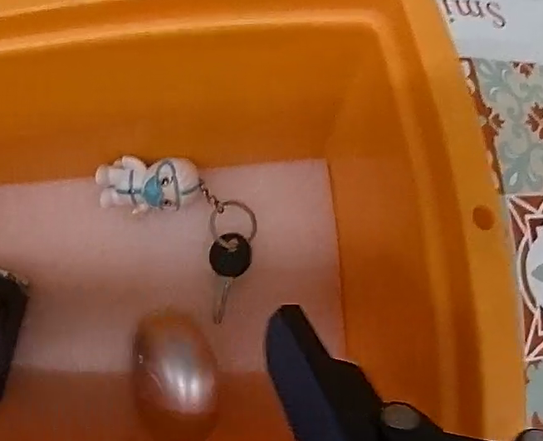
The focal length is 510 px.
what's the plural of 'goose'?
Geese
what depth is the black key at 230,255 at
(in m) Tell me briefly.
Close to 0.25 meters.
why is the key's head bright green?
The key's head is black, not green.
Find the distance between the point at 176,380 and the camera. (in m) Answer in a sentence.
I'd estimate 0.22 meters.
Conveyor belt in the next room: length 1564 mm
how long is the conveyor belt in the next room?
1564 mm
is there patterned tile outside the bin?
Yes, there's a patterned tile-like surface to the right of the bin.
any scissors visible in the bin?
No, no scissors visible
